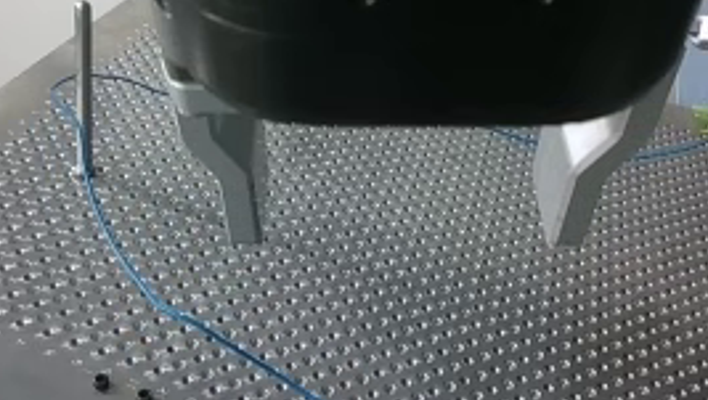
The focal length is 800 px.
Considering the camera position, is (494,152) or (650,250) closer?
(650,250)

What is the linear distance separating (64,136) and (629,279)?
518 mm

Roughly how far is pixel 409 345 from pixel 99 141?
33.9 cm

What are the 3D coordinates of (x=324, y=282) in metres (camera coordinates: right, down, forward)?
(-0.023, 0.065, 0.635)

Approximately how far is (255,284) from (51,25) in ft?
4.344

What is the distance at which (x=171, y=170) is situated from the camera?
2.329ft

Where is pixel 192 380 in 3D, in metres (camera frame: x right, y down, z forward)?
(-0.107, 0.120, 0.535)

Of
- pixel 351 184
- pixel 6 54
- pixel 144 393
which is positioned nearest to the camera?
pixel 144 393

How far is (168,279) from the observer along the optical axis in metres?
0.605

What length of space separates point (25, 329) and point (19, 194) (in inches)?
5.87

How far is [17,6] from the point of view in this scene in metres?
1.724

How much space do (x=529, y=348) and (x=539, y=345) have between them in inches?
0.40

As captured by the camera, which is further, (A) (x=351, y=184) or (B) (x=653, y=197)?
(B) (x=653, y=197)

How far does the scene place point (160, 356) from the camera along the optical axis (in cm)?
54.6

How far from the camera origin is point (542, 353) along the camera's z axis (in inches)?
24.39

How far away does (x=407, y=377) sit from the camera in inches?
22.64

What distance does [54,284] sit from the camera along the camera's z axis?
22.75 inches

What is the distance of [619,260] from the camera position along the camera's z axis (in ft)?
2.408

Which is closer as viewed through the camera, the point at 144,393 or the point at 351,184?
the point at 144,393

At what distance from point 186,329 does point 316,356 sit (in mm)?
94

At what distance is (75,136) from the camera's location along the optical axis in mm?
723

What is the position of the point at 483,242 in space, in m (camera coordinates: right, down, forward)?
(0.115, 0.038, 0.716)

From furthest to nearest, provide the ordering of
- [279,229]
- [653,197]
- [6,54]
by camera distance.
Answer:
1. [6,54]
2. [653,197]
3. [279,229]
